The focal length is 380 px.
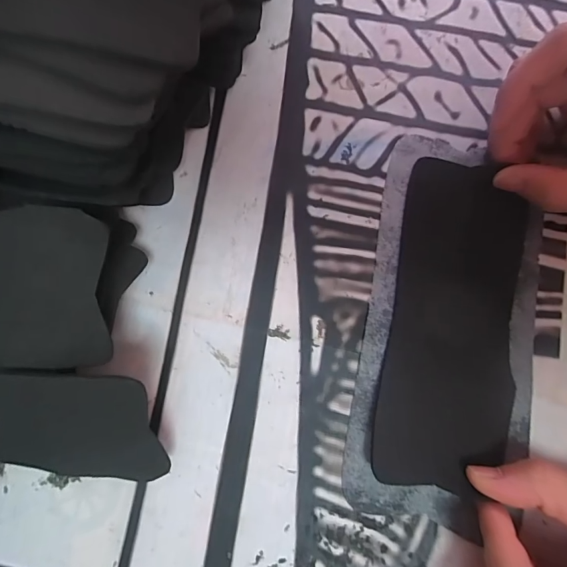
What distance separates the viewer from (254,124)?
0.258 meters

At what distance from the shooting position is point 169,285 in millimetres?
234

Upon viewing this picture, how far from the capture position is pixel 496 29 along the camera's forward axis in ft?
0.890

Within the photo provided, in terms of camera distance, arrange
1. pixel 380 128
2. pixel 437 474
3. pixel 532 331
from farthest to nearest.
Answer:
pixel 380 128 > pixel 532 331 > pixel 437 474

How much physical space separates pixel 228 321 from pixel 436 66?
224mm

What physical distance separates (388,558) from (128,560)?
0.458 ft

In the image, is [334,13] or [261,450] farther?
[334,13]

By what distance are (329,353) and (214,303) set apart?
7.5cm

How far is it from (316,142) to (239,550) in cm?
24.6

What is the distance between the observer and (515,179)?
0.724ft

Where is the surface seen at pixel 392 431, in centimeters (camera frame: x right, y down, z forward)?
(6.1, 8.3, 21.4)

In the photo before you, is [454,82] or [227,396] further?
[454,82]

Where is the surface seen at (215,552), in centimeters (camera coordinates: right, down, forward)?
(-3.6, 14.5, 20.6)

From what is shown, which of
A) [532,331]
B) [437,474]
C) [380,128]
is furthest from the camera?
[380,128]

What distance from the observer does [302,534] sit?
20.7 cm

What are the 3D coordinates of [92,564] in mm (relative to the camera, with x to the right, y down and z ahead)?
(-103, 151, 205)

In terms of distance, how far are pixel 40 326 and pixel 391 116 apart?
0.786ft

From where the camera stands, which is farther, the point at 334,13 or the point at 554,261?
the point at 334,13

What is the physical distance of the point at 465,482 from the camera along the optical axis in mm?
200

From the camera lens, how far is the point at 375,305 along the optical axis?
0.229 meters

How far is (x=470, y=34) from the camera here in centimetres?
26.9

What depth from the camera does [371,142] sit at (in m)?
0.252

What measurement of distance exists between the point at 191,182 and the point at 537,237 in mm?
220
